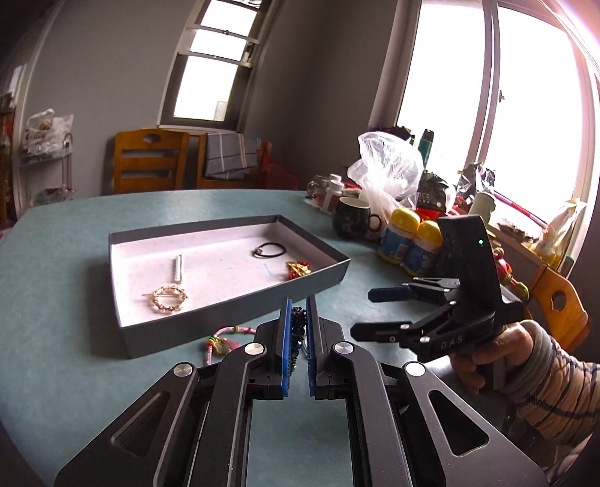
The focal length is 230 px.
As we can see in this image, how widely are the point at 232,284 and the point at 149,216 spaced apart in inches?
10.25

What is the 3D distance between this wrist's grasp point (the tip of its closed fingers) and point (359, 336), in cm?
9.1

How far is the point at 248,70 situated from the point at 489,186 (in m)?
1.510

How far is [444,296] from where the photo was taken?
7.89 inches

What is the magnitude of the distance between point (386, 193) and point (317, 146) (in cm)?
95.4

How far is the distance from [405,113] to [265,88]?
0.853 m

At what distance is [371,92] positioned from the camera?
37.63 inches

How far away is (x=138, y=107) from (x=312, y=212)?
1.106 m

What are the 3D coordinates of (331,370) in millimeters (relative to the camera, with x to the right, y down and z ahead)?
(11, 43, 73)

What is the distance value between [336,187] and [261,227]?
29.5 cm

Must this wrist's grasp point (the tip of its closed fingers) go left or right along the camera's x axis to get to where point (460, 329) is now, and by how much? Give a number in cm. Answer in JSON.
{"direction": "right", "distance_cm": 12.0}

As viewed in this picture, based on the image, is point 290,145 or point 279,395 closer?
point 279,395

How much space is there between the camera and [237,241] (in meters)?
0.373

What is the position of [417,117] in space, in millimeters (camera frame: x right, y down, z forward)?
(615, -683, 959)

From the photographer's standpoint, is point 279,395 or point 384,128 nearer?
point 279,395

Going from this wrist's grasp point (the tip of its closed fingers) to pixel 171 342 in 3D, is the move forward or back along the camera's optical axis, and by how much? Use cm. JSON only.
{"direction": "forward", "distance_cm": 3.7}

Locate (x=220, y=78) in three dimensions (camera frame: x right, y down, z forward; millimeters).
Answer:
(-497, -1047, 1089)

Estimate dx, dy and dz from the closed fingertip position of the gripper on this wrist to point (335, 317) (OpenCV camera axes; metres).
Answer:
(0.043, 0.050, 0.140)

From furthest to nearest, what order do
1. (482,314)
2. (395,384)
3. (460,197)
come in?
(460,197) > (482,314) > (395,384)

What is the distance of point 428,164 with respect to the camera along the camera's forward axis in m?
0.964

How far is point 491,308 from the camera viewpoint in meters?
0.139

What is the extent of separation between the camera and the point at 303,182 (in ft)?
4.705

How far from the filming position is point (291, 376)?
0.182 meters

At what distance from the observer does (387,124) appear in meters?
1.054

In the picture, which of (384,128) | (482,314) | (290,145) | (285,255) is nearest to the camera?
(482,314)

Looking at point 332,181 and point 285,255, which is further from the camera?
point 332,181

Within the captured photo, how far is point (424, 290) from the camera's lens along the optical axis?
0.234m
